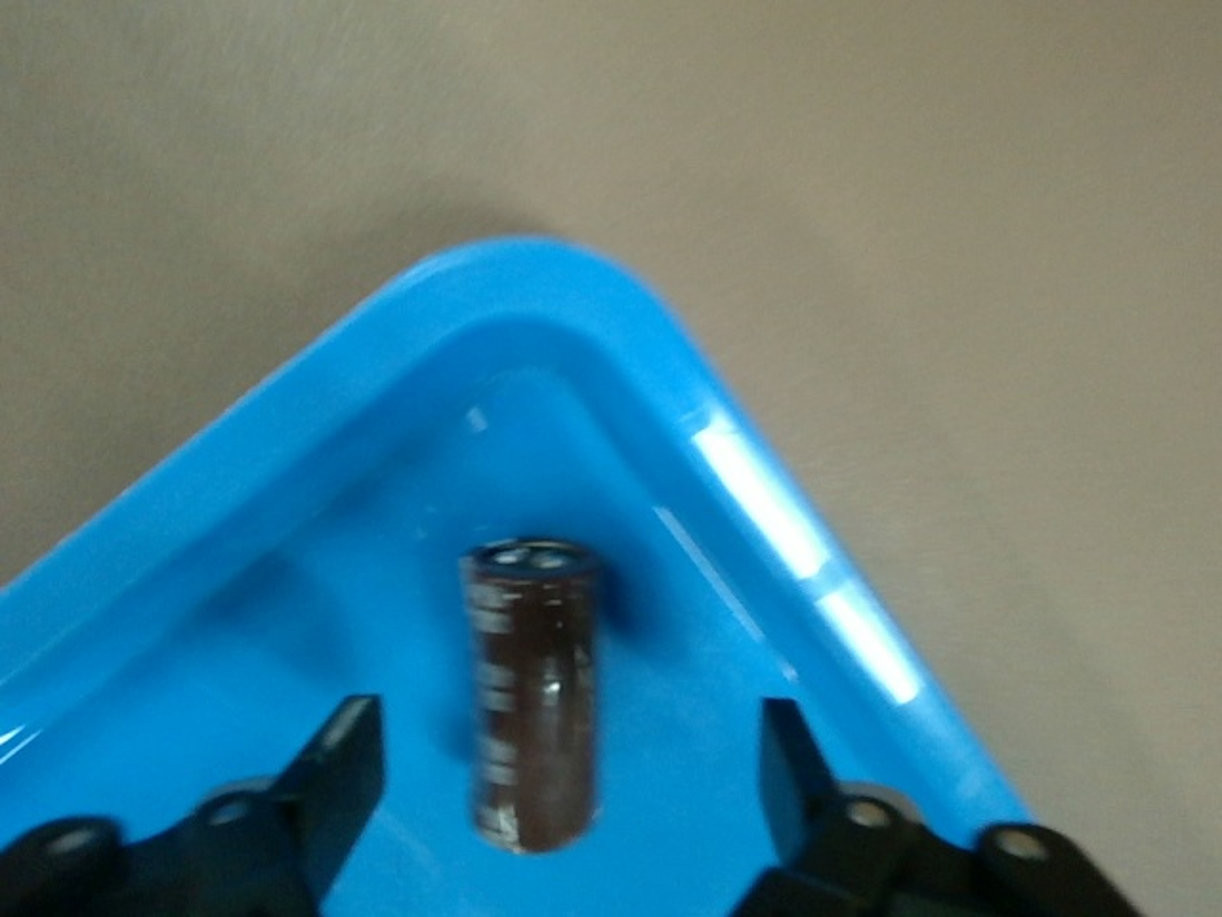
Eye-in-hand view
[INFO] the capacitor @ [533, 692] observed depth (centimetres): 14.1
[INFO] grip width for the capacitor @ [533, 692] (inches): 0.9
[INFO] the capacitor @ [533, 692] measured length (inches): 2.5
